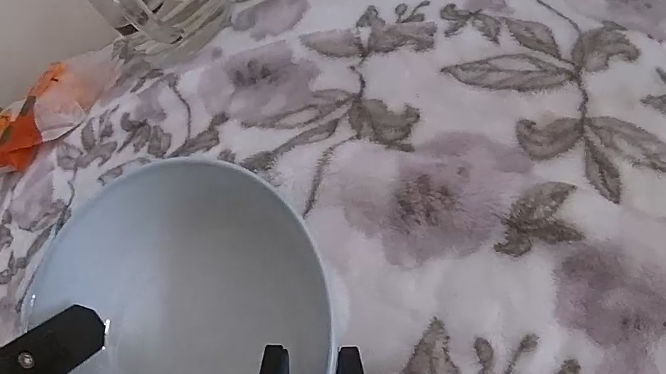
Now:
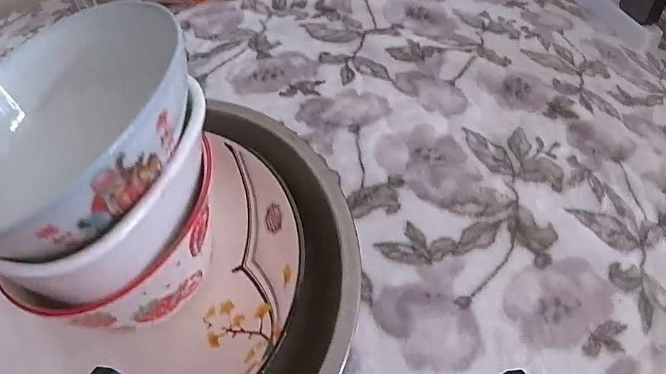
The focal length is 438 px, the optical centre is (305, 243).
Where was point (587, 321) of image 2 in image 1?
out of view
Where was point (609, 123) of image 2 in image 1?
[661, 201]
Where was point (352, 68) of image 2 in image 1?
hidden
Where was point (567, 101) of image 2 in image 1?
[556, 181]
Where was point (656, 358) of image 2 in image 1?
out of view
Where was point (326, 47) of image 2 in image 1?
hidden
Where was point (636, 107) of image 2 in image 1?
out of view
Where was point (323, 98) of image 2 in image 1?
hidden
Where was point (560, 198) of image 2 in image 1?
out of view
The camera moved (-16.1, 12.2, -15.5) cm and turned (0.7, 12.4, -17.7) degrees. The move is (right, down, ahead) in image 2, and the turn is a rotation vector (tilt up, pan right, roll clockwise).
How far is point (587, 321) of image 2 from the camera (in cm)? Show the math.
In image 1: out of view, so can't triangulate
Estimated depth ≈ 21.5 cm
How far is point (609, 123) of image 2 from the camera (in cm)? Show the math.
In image 1: (661, 201)
Lens distortion: too large to triangulate
Estimated depth ≈ 29.3 cm
